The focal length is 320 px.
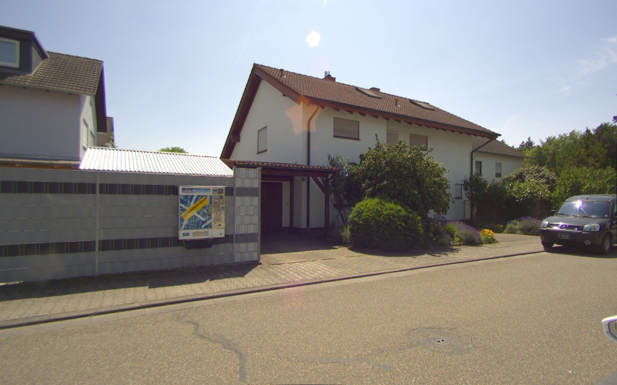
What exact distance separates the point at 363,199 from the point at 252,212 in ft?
13.4

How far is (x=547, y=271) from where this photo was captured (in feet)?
21.9

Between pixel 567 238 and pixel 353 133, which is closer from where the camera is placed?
pixel 567 238

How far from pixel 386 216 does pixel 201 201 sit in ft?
16.9

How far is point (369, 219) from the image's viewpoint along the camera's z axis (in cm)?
923

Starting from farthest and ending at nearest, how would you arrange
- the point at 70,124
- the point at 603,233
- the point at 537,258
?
the point at 70,124, the point at 603,233, the point at 537,258

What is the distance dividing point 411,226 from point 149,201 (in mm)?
6832

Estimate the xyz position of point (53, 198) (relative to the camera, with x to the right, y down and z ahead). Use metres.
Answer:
(-4.45, 0.07, 5.47)

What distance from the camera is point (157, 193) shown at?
20.5ft

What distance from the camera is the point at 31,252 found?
5298 millimetres

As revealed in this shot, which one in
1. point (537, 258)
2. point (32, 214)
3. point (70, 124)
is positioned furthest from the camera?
point (70, 124)

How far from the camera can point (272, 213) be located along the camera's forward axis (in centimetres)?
1386

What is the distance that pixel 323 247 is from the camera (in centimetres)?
958

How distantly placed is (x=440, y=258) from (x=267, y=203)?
25.5 ft

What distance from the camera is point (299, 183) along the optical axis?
13415 millimetres

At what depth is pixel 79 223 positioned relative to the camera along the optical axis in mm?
5626

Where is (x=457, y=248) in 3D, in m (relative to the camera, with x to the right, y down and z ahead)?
(4.40, 1.56, 9.51)

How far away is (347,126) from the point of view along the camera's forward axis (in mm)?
14712

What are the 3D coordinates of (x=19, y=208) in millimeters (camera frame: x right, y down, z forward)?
(-4829, 212, 5237)

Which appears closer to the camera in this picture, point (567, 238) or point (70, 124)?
point (567, 238)

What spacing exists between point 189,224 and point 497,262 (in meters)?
7.13

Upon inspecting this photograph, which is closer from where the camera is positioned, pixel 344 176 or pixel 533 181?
pixel 344 176

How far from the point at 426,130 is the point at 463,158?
3.60 meters
